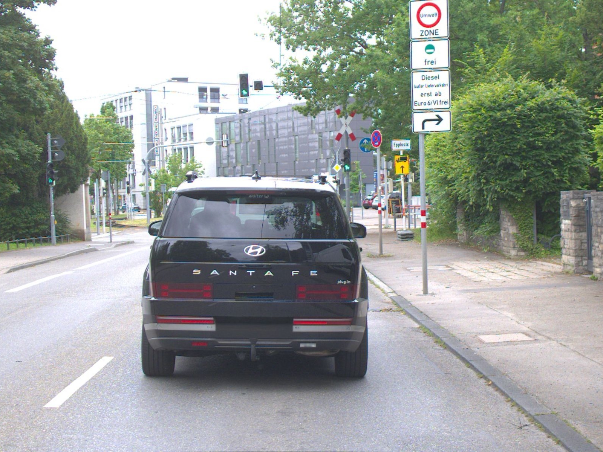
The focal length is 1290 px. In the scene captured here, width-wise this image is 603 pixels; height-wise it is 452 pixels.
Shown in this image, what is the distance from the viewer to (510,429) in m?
8.75

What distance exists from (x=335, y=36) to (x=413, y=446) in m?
36.4

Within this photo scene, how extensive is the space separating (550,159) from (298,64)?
19757 mm

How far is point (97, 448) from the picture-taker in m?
7.89

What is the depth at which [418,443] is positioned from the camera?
827 cm

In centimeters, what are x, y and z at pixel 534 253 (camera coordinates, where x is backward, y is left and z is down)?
(-2802, -503, 58)

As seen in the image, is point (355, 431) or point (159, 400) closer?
point (355, 431)

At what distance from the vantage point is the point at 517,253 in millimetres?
28869

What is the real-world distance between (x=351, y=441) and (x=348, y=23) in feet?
122

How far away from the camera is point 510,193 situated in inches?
1093

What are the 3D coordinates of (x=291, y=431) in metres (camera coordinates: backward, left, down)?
(-8.49, 0.06, 1.34)

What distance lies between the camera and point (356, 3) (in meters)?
45.2

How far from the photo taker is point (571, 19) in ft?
124

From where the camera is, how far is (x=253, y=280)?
9803 mm

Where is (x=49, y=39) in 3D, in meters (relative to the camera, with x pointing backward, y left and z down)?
(-42.03, 8.22, -6.06)

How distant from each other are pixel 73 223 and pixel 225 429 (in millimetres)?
46954

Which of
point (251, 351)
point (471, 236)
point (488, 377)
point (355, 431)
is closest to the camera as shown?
point (355, 431)

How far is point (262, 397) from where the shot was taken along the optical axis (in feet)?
32.3

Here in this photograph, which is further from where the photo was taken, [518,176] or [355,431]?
[518,176]

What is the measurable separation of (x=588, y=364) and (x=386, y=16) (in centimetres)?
3263

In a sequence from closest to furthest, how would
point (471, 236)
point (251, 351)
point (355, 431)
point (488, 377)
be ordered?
point (355, 431)
point (251, 351)
point (488, 377)
point (471, 236)

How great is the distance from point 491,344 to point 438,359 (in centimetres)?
105
